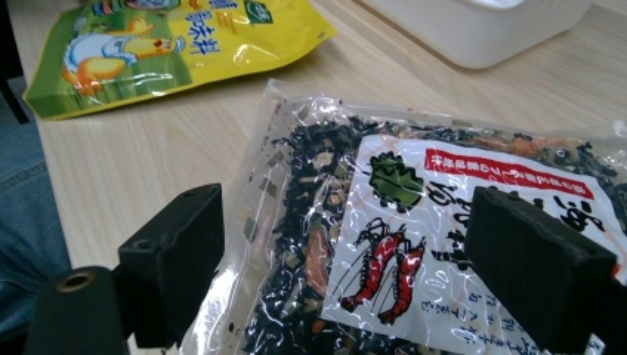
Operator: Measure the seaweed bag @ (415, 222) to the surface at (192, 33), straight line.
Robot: About 199 millimetres.
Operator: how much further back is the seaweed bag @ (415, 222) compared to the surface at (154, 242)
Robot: About 78 millimetres.
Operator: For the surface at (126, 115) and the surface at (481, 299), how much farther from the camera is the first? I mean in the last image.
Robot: About 88 millimetres.
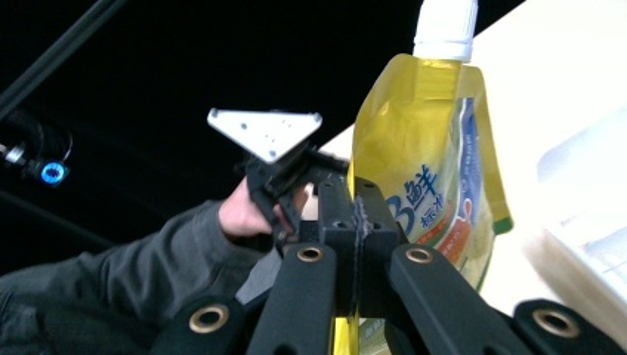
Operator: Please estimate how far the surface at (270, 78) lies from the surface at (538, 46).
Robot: About 762 millimetres.
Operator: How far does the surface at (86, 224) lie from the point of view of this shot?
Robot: About 1198 millimetres.
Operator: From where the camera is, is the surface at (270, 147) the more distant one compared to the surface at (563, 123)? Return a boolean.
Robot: False
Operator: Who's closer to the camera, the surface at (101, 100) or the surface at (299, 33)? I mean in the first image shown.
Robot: The surface at (101, 100).
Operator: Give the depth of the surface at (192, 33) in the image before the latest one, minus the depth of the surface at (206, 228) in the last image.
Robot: -184 millimetres.
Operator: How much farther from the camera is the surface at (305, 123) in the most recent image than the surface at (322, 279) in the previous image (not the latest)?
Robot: 155 millimetres.
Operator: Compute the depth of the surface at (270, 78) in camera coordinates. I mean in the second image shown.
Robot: About 1028 millimetres.
